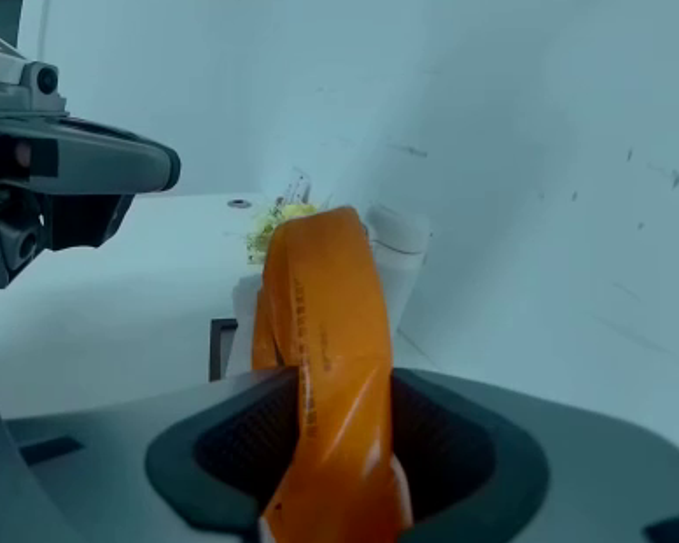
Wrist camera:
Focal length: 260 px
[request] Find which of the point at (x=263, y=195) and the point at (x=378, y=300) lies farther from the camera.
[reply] the point at (x=263, y=195)
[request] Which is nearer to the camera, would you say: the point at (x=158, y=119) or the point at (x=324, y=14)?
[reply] the point at (x=324, y=14)
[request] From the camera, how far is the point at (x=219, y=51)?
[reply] about 22.1 inches
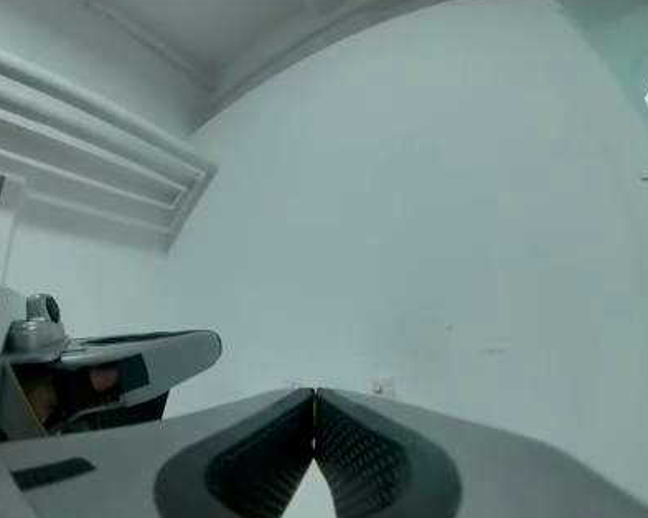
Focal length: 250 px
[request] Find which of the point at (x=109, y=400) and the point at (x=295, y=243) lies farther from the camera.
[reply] the point at (x=295, y=243)
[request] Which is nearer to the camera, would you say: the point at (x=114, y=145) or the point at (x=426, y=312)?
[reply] the point at (x=426, y=312)
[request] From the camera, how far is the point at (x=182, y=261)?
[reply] about 49.6 inches
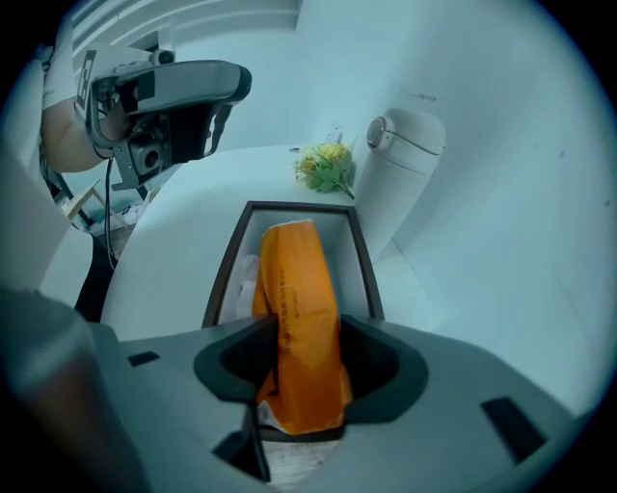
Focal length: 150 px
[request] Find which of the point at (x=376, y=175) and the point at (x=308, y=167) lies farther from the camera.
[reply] the point at (x=308, y=167)
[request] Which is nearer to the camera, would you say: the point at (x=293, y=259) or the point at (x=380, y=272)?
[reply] the point at (x=293, y=259)
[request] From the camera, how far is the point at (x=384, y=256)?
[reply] about 9.6 inches
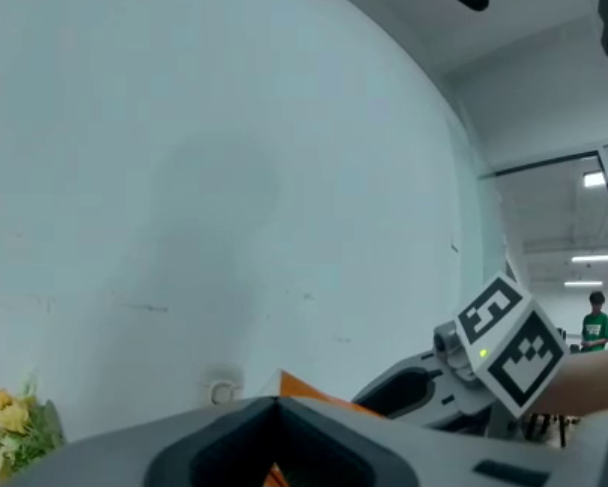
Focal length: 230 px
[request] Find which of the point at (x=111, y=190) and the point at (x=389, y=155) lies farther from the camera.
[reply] the point at (x=389, y=155)
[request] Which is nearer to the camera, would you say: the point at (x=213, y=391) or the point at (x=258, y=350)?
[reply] the point at (x=213, y=391)
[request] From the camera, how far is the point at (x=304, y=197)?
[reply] about 18.2 inches
